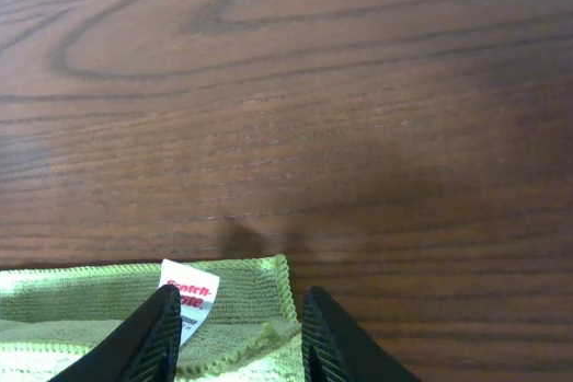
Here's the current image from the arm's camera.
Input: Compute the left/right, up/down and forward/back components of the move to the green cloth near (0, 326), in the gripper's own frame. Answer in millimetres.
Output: 103 mm left; 47 mm down; 39 mm forward
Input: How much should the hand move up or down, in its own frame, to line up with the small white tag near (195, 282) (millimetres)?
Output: 22 mm down
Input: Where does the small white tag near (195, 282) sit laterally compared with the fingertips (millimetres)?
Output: 18 mm left
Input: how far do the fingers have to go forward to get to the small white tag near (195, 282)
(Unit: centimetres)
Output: About 3.9 cm
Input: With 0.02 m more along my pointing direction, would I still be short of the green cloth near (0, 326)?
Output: Yes
